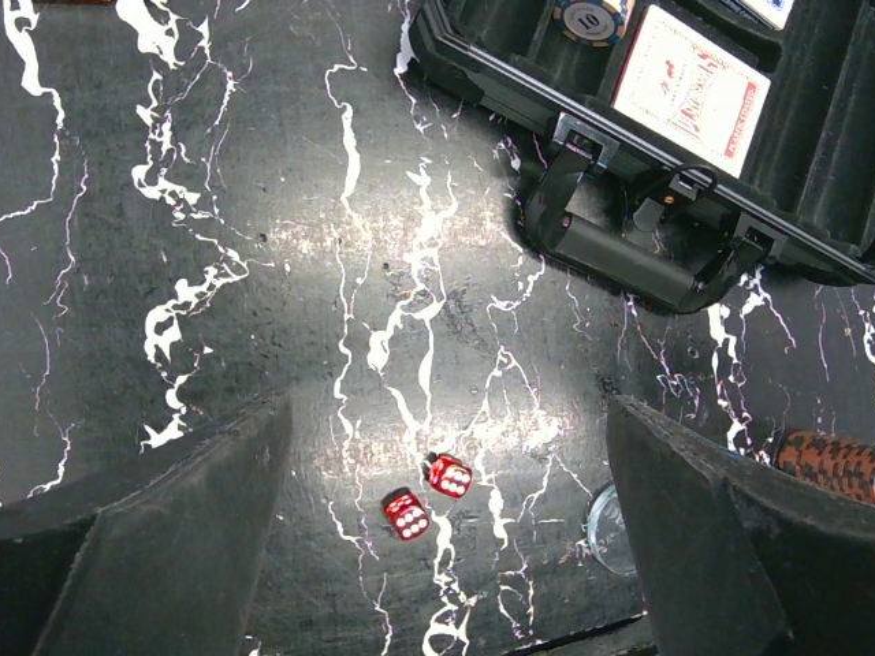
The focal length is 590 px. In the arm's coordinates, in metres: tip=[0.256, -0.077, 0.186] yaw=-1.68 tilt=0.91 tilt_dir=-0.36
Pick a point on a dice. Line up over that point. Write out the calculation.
Dice: pixel (447, 474)
Spot straight below the gripper: (349, 365)
Offset right in the image ≈ 0.050 m
Offset up in the image ≈ -0.058 m
Image right, in the arm's axes = (cos(yaw), sin(yaw)) = (cos(-1.68), sin(-1.68)) = (-0.109, -0.994)
Image up, in the arm's axes = (-sin(yaw), cos(yaw)) = (0.994, -0.109)
Move = offset right × image right + offset up × image up = 0.050 × (-0.109, -0.994) + (-0.058) × (0.994, -0.109) = (-0.063, -0.043) m
New position = tip + move = (0.256, -0.077) + (-0.063, -0.043) = (0.193, -0.120) m
Distance to move = √((-0.063)² + (-0.043)²) = 0.076 m
Lined up before moving (within 0.02 m)? 0.076 ≥ 0.02, so no
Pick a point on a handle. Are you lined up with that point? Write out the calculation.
Handle: pixel (565, 235)
Spot straight below the gripper: (349, 365)
Offset right in the image ≈ 0.113 m
Offset up in the image ≈ 0.071 m
Image right, in the arm's axes = (cos(yaw), sin(yaw)) = (cos(-1.68), sin(-1.68)) = (-0.109, -0.994)
Image up, in the arm's axes = (-sin(yaw), cos(yaw)) = (0.994, -0.109)
Move = offset right × image right + offset up × image up = 0.113 × (-0.109, -0.994) + 0.071 × (0.994, -0.109) = (0.058, -0.120) m
New position = tip + move = (0.256, -0.077) + (0.058, -0.120) = (0.314, -0.197) m
Distance to move = √(0.058² + (-0.120)²) = 0.133 m
Lined up (within 0.02 m)? 0.133 ≥ 0.02, so no
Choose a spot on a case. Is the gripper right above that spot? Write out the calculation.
Case: pixel (859, 62)
Spot straight below the gripper: (349, 365)
Offset right in the image ≈ 0.339 m
Offset up in the image ≈ 0.202 m
Image right, in the arm's axes = (cos(yaw), sin(yaw)) = (cos(-1.68), sin(-1.68)) = (-0.109, -0.994)
Image up, in the arm's axes = (-sin(yaw), cos(yaw)) = (0.994, -0.109)
Move = offset right × image right + offset up × image up = 0.339 × (-0.109, -0.994) + 0.202 × (0.994, -0.109) = (0.164, -0.359) m
New position = tip + move = (0.256, -0.077) + (0.164, -0.359) = (0.420, -0.436) m
Distance to move = √(0.164² + (-0.359)²) = 0.395 m
Lined up (within 0.02 m)? 0.395 ≥ 0.02, so no
